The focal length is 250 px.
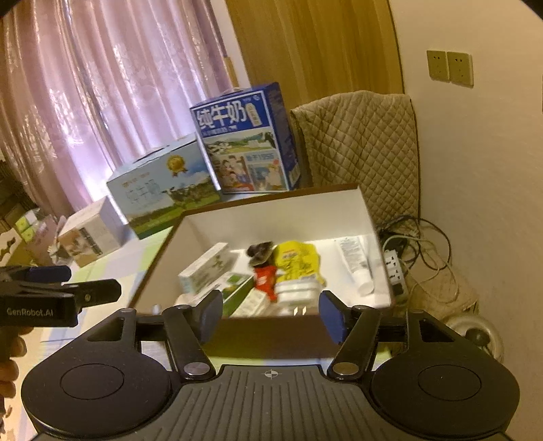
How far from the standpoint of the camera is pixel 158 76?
1.193 m

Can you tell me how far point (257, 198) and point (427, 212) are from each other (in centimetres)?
71.6

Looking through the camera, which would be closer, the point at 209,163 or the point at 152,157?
the point at 152,157

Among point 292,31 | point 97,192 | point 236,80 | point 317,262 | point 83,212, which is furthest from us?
point 97,192

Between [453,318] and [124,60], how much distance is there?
6.201ft

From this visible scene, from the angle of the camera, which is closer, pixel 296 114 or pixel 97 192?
pixel 296 114

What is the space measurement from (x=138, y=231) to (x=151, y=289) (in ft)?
1.224

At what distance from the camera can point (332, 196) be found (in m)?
0.430

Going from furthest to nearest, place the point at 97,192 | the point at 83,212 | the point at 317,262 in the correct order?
the point at 97,192
the point at 83,212
the point at 317,262

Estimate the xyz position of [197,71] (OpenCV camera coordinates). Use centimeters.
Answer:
(-42.9, -94.9, 120.6)

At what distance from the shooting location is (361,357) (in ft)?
0.203

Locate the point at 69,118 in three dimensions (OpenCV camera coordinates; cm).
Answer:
(-133.2, -76.8, 114.4)

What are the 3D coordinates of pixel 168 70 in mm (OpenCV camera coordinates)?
(-608, -972, 1182)

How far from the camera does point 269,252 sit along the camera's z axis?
1.467 feet

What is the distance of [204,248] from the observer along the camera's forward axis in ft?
1.804

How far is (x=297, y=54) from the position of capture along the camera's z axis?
585 mm

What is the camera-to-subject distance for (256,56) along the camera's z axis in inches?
22.57

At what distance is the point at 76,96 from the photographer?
107.7cm

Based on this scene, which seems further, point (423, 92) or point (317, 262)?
point (423, 92)

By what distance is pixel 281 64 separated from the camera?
1.961 ft

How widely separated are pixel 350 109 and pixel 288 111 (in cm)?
18.6

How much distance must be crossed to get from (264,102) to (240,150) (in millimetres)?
149

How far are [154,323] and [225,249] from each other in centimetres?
42.1
